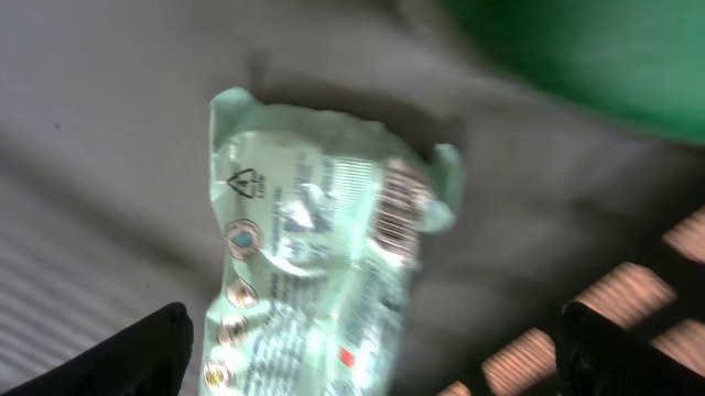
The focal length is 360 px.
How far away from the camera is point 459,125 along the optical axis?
113 millimetres

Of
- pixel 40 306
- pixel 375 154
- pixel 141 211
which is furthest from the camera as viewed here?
pixel 40 306

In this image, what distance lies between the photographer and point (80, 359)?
6.2 cm

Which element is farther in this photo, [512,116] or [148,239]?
[148,239]

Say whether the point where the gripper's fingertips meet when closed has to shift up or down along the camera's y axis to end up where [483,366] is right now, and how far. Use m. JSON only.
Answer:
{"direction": "down", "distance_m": 0.029}

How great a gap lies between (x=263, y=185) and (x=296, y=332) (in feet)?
0.16

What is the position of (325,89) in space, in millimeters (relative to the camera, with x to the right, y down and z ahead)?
(-9, -34, 112)

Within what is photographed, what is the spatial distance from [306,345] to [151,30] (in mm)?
109

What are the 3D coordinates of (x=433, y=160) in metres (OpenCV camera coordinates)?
(0.026, -0.013, 0.118)

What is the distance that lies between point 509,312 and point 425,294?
0.109 feet

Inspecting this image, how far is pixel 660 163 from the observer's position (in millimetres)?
111

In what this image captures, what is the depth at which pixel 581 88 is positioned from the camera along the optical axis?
0.11 m

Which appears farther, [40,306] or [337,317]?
[40,306]

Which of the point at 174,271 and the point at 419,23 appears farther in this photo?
the point at 174,271

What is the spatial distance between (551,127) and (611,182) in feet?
0.09

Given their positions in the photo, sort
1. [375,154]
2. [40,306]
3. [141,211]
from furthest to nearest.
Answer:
[40,306], [141,211], [375,154]

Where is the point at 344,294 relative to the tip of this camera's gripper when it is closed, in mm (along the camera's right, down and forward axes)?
(-2, -4, 15)

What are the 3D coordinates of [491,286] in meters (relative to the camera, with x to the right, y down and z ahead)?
(0.053, 0.033, 0.136)

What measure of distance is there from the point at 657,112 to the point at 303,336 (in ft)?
0.42

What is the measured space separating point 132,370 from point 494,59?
11.8 cm

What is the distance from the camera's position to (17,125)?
0.406ft

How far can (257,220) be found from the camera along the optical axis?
0.10 metres

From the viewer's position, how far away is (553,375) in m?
0.09

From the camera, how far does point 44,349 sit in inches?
6.71

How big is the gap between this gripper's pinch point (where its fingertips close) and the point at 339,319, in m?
0.02

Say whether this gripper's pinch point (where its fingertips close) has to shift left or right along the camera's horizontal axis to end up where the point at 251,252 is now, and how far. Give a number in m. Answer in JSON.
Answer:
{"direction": "left", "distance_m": 0.029}

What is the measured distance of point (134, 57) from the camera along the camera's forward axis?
0.11 metres
